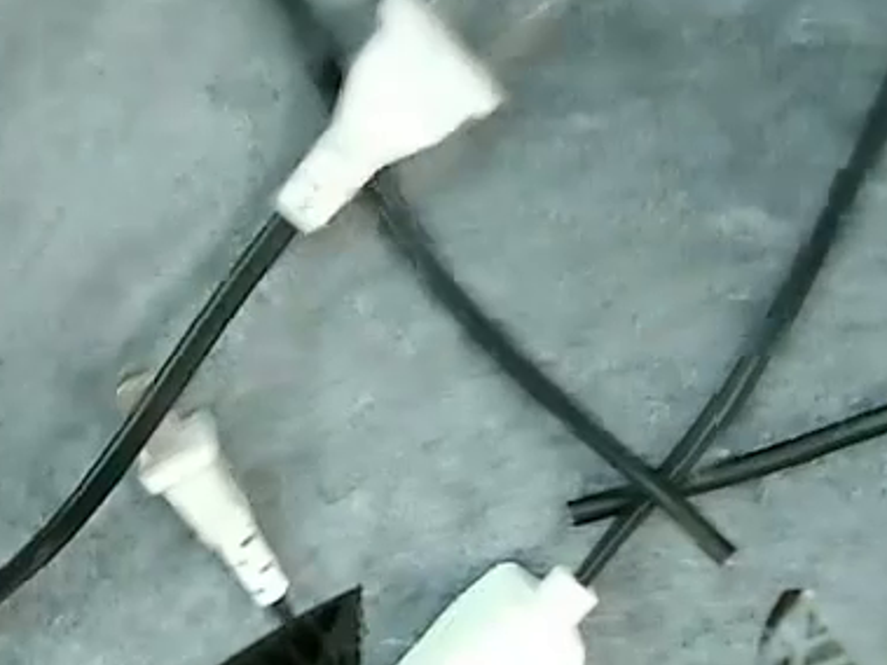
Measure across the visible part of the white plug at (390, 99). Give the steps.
Actual span ~ 4.1 cm
Edges: (278, 207), (456, 37)
Span in the image = sqrt((456 - 278)**2 + (207 - 37)**2) = 246 px
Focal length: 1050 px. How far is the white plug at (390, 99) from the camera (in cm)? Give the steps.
Distance = focal length * actual span / span in the image = 1050 * 4.1 / 246 = 17.5 cm
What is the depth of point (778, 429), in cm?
20.3
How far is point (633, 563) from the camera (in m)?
0.22
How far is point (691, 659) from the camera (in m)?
0.22
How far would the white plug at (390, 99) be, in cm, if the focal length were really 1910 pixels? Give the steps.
Distance = focal length * actual span / span in the image = 1910 * 4.1 / 246 = 31.8 cm
